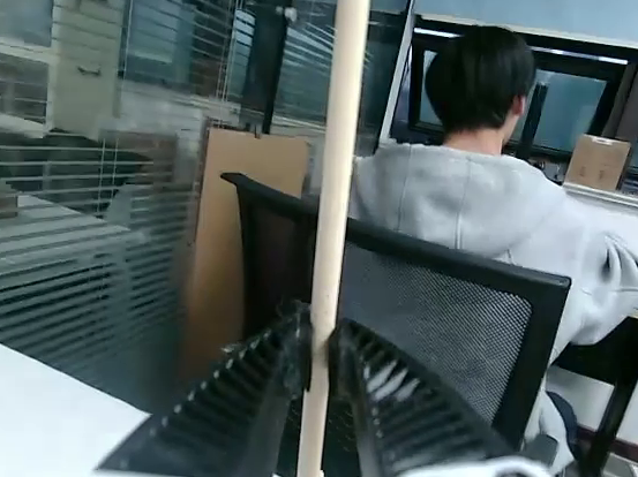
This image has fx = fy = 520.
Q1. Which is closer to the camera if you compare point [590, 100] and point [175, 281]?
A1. point [175, 281]

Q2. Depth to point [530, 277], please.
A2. 21.8 inches

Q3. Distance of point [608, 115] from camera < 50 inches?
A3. no

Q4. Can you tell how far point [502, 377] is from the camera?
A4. 23.9 inches

